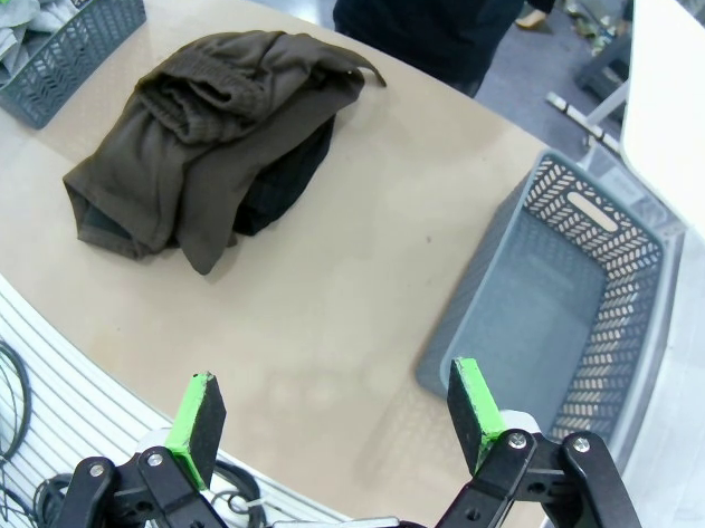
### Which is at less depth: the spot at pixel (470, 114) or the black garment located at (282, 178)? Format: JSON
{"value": "black garment located at (282, 178)"}

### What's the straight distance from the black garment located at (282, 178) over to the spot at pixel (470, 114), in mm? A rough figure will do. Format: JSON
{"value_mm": 322}

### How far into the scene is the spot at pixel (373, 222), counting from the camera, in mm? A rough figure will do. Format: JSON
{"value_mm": 502}

